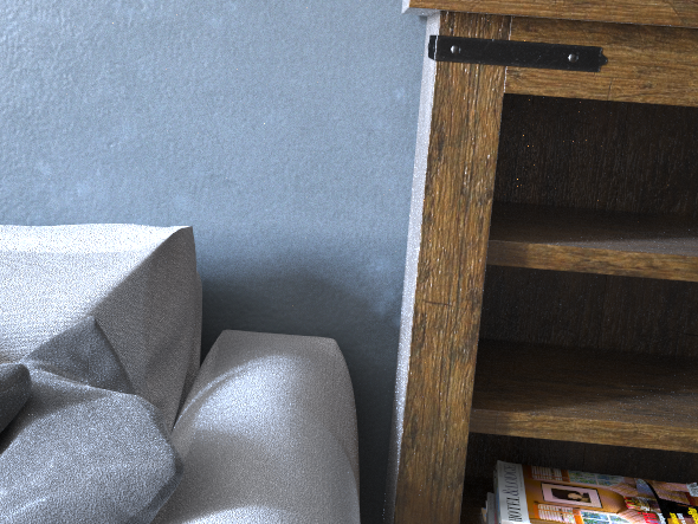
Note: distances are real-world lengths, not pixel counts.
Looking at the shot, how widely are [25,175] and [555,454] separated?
102cm

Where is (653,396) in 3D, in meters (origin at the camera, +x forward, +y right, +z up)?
(1.53, 0.44, -0.19)

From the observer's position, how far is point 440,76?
1.29 meters

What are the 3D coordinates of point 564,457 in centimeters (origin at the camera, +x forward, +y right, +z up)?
(180, 36, -33)

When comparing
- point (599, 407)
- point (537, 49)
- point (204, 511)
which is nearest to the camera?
point (204, 511)

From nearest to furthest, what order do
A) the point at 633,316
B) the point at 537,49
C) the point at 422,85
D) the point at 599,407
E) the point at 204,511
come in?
the point at 204,511 < the point at 537,49 < the point at 599,407 < the point at 422,85 < the point at 633,316

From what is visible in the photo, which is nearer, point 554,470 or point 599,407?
point 599,407

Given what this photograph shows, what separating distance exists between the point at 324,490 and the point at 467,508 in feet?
1.70

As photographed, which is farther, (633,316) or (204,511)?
(633,316)

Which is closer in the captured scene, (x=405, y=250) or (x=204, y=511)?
(x=204, y=511)

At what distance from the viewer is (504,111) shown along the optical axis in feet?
5.50

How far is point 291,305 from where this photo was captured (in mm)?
1804

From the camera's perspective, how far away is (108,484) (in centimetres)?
107

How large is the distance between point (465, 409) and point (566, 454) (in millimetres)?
482

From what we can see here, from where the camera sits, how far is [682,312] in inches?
68.4

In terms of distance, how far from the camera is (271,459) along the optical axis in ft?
4.06

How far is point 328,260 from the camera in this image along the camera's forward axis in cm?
178

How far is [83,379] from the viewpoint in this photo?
1.37m

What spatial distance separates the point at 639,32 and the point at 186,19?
2.50 feet

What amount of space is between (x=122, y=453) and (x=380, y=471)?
85 cm

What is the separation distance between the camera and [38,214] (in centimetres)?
178

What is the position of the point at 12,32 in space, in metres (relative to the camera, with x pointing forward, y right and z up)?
(1.72, -0.56, 0.38)

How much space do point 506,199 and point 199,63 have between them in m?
0.55
